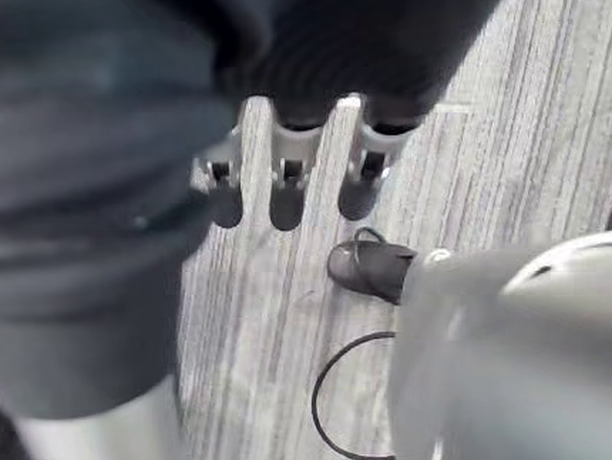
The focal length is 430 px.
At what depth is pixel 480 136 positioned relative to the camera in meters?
0.575

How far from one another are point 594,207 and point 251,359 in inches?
18.55

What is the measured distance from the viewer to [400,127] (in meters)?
0.126

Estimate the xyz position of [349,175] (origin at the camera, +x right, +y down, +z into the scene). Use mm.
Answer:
(16, -20, 169)

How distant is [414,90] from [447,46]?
0.48 inches

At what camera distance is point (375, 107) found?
0.104 metres

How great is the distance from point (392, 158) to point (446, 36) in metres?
0.080

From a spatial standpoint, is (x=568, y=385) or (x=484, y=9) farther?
(x=568, y=385)

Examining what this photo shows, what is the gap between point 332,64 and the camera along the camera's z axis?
7.2cm

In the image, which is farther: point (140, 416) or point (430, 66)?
point (430, 66)

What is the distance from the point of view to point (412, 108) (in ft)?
0.334

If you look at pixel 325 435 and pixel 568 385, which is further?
pixel 325 435

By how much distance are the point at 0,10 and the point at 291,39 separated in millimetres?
38

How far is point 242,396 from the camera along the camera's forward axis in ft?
1.978

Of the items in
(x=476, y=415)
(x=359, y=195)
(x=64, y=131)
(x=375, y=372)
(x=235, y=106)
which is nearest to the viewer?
(x=64, y=131)

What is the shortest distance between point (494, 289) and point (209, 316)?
0.501 m

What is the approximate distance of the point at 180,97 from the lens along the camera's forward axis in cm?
4.9

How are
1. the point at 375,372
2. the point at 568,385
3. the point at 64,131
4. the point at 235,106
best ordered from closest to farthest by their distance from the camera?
the point at 64,131, the point at 235,106, the point at 568,385, the point at 375,372

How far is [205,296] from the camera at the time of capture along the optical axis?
0.629 m

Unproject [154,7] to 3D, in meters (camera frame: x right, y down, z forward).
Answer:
(-0.015, -0.022, 0.045)

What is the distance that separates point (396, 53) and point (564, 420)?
0.094 m

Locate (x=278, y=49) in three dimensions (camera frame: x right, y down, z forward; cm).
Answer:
(-0.4, -2.6, 6.6)

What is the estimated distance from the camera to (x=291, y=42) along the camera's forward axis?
6.5 cm
